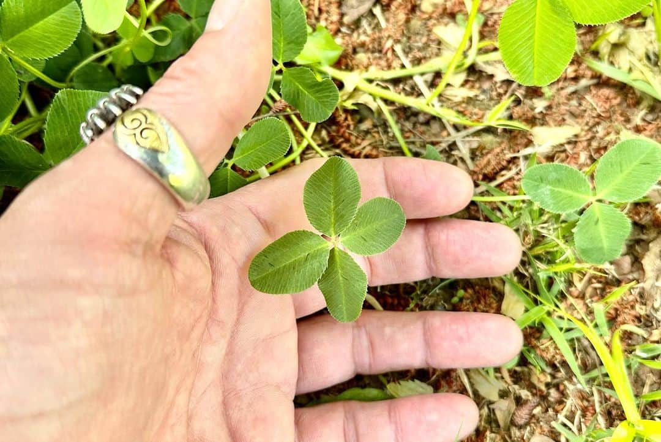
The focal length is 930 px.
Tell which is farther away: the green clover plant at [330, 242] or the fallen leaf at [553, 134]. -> fallen leaf
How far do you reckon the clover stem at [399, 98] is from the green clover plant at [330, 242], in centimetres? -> 7.2
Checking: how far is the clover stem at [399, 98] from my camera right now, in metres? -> 0.306
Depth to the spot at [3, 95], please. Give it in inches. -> 9.8
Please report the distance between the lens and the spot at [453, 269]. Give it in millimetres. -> 302
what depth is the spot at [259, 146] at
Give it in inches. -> 10.8
